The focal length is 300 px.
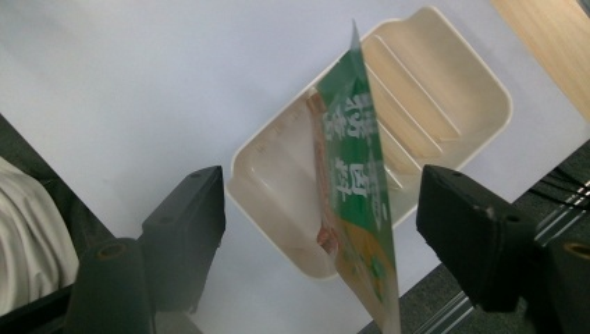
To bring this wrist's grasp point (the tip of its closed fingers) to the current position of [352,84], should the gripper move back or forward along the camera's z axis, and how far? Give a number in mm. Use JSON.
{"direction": "forward", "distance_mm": 53}

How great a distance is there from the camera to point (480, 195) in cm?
7.7

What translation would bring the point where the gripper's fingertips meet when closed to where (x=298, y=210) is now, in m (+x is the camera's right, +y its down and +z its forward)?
(-0.004, 0.044, 0.237)

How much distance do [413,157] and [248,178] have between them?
0.18 metres

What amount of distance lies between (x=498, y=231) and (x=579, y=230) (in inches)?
57.49

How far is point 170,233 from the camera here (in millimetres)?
67

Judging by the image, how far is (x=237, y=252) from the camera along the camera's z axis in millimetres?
355

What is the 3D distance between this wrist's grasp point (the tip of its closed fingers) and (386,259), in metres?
0.07

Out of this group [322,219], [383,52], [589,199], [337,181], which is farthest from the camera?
[589,199]

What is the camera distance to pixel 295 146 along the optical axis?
343mm

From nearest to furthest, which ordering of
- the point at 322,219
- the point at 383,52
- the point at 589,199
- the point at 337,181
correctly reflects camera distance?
1. the point at 337,181
2. the point at 383,52
3. the point at 322,219
4. the point at 589,199

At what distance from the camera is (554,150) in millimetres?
349

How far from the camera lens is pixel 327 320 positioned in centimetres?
36.1

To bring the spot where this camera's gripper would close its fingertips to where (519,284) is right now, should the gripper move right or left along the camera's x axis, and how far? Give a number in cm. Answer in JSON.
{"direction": "right", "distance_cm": 4.2}

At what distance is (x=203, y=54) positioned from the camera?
33.7 centimetres

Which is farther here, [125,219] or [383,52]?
[125,219]

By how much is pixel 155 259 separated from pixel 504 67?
40.6 centimetres

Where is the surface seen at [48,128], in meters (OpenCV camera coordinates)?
(-0.283, -0.044, 0.345)

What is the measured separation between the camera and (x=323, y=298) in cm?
35.9

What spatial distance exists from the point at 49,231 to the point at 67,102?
22.3cm

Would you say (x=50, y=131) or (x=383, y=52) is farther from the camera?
(x=50, y=131)

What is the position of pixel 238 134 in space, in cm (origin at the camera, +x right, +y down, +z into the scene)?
(-6.3, -3.7, 34.4)

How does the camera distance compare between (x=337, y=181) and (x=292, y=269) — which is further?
(x=292, y=269)

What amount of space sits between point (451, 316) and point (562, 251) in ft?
4.42

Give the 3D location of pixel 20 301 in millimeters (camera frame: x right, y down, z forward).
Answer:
(-350, 172, 385)

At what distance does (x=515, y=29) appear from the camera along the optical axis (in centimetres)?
35.4

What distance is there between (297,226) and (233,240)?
0.252ft
